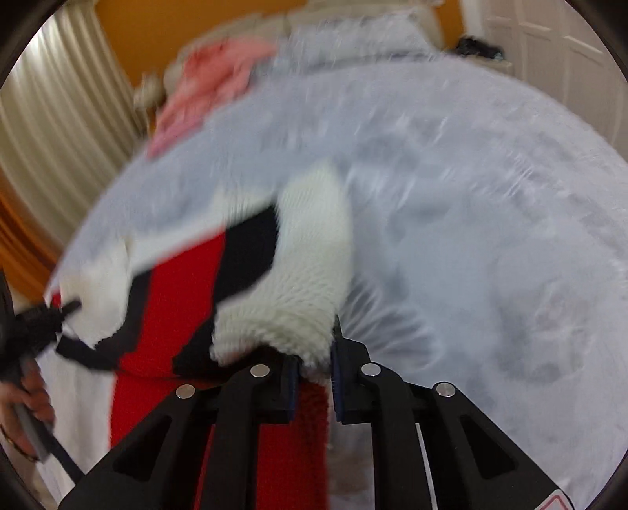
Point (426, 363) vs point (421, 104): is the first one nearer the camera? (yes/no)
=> yes
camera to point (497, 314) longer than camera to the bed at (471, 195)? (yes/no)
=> no
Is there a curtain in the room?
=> Yes, a pale curtain hangs on the left side.
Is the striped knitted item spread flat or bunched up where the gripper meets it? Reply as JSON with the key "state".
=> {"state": "bunched up"}
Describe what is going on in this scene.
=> A black gripper is at a knitted item with red, black and white areas, beside a bed with a pale grey patterned cover. A pinkish cloth lies farther back on the bed, and a hand holding a black device is visible at the left edge. Behind the bed are an orange wall, a curtain and a white panelled surface.
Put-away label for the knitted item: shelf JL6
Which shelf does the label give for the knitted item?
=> Shelf JL6
